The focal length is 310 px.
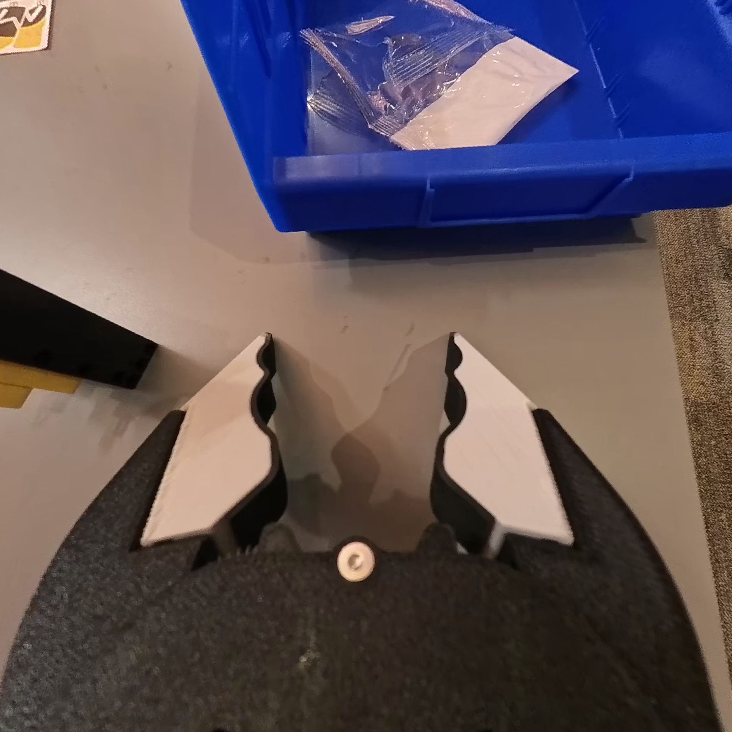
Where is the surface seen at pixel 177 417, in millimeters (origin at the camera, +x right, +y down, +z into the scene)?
(-52, 14, 86)

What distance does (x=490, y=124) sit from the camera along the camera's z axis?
17.5cm

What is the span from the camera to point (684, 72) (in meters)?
0.149

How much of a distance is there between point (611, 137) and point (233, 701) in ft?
0.905

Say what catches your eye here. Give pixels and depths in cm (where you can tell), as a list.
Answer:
- table [114,194]: 17.3 cm
- blue bin [456,185]: 11.8 cm
- printed sheet [17,20]: 20.5 cm
- clear plastic bag [427,81]

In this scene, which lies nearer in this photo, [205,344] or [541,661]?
[541,661]

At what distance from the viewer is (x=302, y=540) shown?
0.430 ft

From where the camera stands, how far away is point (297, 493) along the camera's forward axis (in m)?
0.136

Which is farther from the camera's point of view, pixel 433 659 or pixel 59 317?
pixel 59 317

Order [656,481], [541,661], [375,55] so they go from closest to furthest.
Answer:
[541,661] → [656,481] → [375,55]

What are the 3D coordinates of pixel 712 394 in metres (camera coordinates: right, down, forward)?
(0.961, 0.080, 0.869)

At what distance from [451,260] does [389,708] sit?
0.165m

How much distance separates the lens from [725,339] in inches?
35.81

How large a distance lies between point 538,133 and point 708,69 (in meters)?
0.067

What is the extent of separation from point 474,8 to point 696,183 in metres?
0.194

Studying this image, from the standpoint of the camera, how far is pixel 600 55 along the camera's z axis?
0.631ft

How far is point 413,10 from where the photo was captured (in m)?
0.198

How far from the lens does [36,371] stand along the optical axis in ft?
0.361
